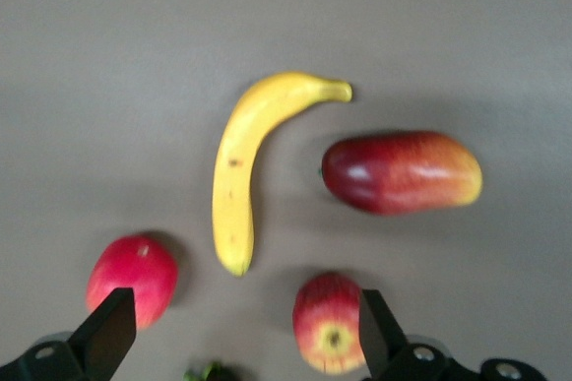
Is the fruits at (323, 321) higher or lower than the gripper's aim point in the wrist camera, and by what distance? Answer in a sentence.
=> It's 6.9 centimetres down.
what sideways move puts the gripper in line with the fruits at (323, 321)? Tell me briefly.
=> Around 5.1 centimetres right.
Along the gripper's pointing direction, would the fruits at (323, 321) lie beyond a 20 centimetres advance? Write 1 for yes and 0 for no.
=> 0
